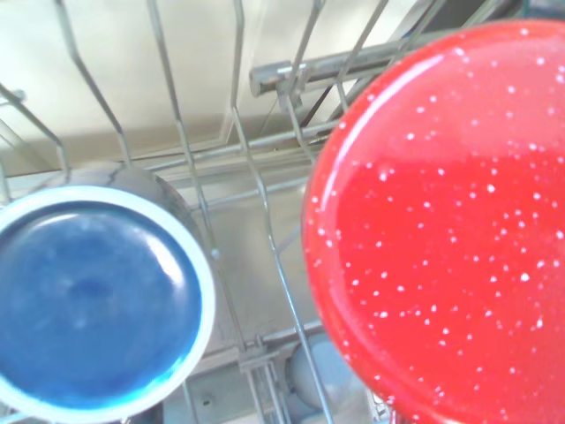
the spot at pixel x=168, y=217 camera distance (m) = 0.178
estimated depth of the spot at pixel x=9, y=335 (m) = 0.178
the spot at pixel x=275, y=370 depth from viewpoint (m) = 0.282
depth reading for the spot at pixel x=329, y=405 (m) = 0.278
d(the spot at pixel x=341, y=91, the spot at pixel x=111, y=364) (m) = 0.211
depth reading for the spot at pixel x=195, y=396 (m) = 0.300
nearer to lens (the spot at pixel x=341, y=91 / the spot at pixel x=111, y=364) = spot at pixel x=111, y=364
